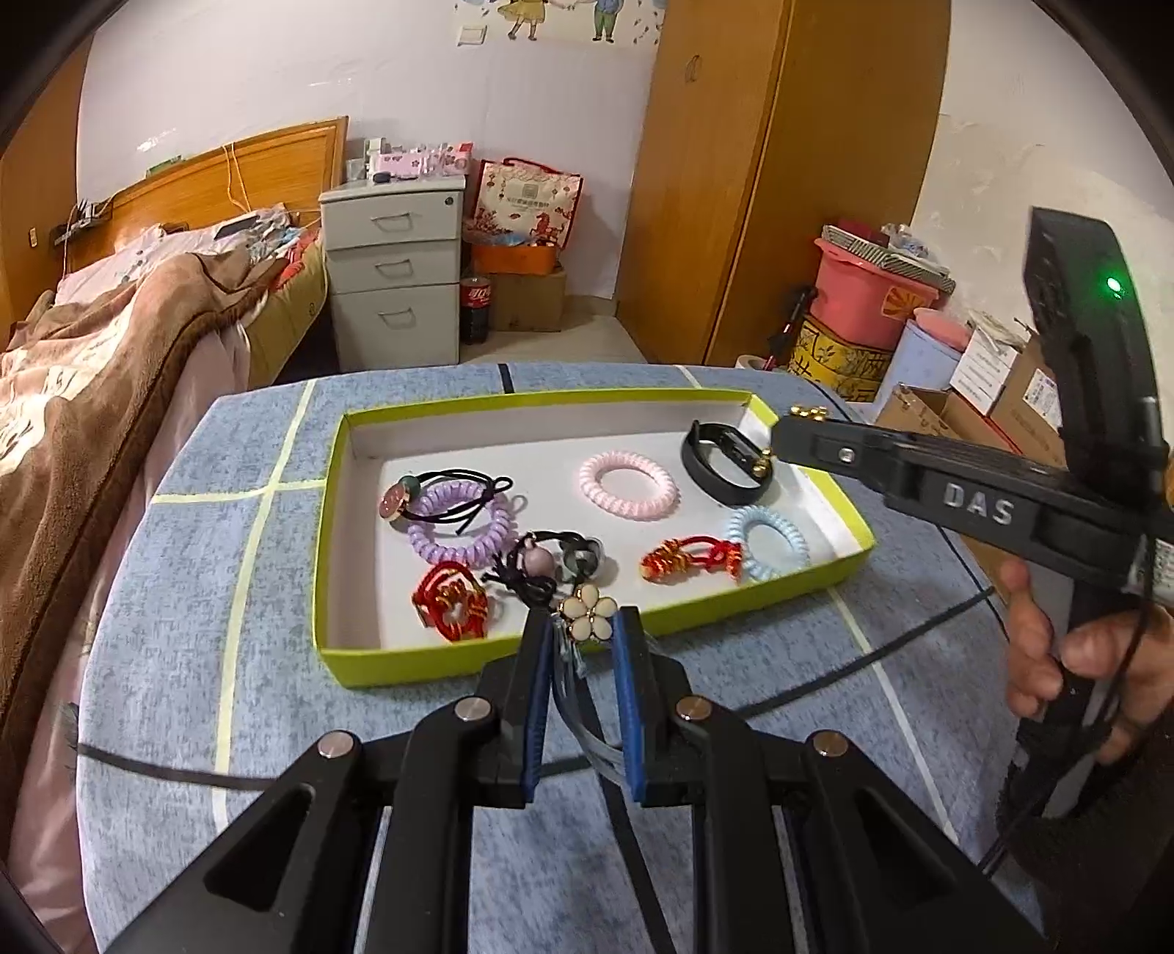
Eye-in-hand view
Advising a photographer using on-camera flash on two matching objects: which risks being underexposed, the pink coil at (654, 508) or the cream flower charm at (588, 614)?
The pink coil
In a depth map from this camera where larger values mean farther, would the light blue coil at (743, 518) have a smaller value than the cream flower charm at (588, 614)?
No
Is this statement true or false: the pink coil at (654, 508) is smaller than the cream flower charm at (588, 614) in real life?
False
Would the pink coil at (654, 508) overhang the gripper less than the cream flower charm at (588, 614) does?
No
